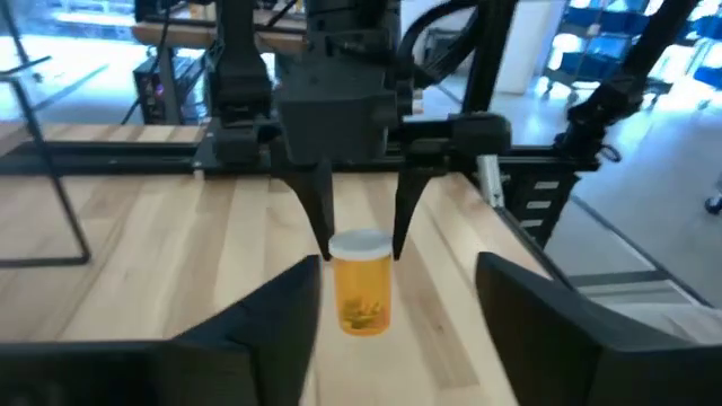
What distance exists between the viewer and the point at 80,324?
0.31 m

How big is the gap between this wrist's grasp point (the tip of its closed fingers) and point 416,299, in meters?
0.27

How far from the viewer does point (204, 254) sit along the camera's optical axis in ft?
1.29

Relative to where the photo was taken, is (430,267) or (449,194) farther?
(449,194)

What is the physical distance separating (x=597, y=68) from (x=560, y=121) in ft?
3.11

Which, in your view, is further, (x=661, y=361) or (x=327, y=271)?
(x=327, y=271)

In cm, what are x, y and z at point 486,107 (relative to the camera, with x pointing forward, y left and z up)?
(57.7, -19.3, 15.7)

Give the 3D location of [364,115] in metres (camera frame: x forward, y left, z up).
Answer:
(0.156, 0.000, 0.039)

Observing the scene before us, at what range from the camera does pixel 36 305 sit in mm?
318

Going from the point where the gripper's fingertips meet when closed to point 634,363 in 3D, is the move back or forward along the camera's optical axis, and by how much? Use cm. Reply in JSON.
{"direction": "back", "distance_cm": 5.9}

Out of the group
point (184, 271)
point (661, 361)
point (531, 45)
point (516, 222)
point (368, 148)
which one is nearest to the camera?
point (661, 361)

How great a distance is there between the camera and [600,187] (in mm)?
2571

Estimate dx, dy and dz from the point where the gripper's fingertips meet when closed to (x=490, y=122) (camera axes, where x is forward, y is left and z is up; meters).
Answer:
(0.091, -0.059, 0.066)

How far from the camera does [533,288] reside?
8.0 centimetres

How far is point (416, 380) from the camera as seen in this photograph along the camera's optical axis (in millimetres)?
292

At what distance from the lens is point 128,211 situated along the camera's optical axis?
1.455ft

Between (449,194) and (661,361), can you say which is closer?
(661,361)

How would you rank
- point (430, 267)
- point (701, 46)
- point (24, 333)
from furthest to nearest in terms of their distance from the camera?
point (701, 46) > point (430, 267) > point (24, 333)

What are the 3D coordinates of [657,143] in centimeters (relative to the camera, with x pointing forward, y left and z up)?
(351.6, -284.6, 61.4)

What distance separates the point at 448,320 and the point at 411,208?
0.538 feet

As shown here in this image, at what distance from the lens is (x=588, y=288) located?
1.66 meters

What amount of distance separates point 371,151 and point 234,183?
40.7 centimetres

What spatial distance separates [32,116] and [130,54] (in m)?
4.49

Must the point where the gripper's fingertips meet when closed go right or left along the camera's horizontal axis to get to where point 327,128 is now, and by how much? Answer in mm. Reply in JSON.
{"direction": "left", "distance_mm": 26}

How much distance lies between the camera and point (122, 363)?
1.41 inches

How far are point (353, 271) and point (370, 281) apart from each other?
0.043 feet

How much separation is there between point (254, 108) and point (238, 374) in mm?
496
